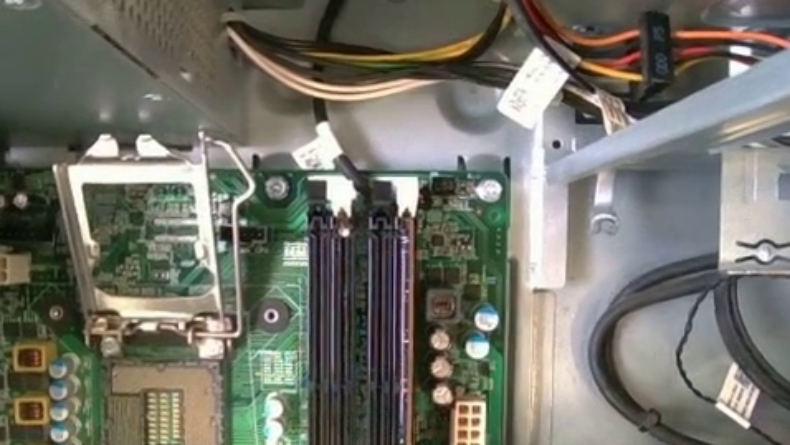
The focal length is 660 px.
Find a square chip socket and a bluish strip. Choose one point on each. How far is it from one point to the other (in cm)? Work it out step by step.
Square chip socket: at (161, 416), depth ≈ 22.6 cm
Bluish strip: at (392, 351), depth ≈ 21.8 cm
Difference in the image plane ≈ 8.3 cm
Depth difference = 22.6 - 21.8 = 0.8 cm
Total distance = √(difference in the image plane² + depth difference²) = √(8.3² + 0.8²) = 8.3 cm
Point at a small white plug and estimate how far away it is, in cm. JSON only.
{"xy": [466, 425], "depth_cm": 21.6}
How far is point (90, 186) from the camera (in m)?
0.214
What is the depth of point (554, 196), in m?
0.226
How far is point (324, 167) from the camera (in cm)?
22.4
